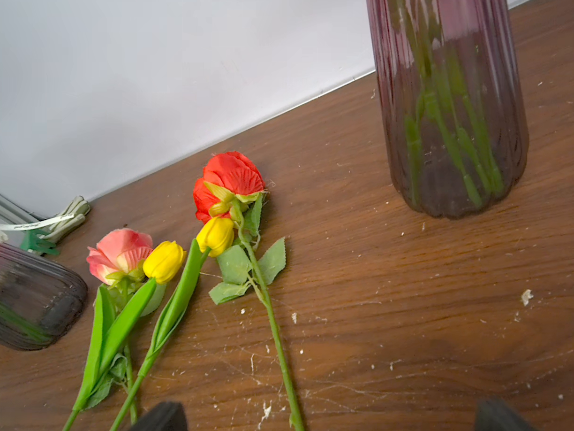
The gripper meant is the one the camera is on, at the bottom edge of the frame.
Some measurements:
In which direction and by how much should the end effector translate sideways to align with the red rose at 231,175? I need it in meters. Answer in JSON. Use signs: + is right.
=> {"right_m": -0.094}
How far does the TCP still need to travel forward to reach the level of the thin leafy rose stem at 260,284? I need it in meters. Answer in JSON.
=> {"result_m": 0.184}
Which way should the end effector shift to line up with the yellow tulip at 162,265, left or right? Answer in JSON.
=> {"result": "left"}
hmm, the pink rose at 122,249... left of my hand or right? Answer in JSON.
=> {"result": "left"}
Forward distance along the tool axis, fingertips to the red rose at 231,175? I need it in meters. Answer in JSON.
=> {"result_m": 0.291}
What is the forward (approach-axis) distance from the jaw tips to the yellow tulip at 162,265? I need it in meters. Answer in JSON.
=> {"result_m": 0.229}
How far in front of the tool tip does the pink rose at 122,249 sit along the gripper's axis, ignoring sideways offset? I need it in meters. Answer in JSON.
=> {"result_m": 0.269}
